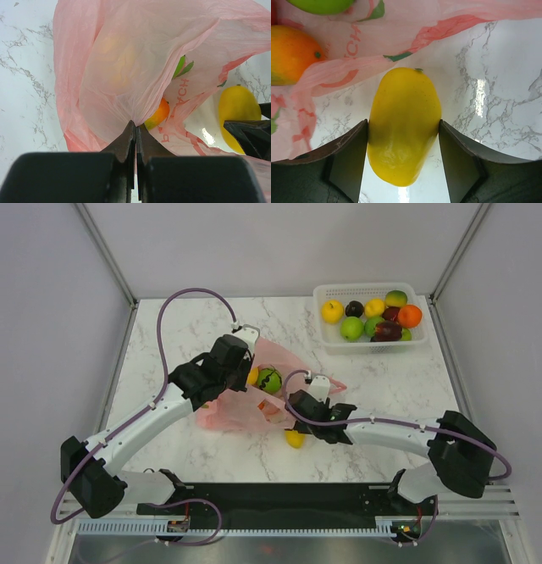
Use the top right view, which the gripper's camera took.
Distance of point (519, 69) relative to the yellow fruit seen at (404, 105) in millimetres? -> ~122 millimeters
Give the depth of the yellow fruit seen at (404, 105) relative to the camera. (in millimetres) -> ~126 millimeters
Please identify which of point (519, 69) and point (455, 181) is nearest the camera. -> point (455, 181)
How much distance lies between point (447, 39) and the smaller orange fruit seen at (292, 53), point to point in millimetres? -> ~158 millimeters
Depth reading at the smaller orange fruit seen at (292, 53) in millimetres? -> ~164 millimeters
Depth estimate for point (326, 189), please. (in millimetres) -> ~70 millimeters
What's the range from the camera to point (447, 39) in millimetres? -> ~171 millimeters
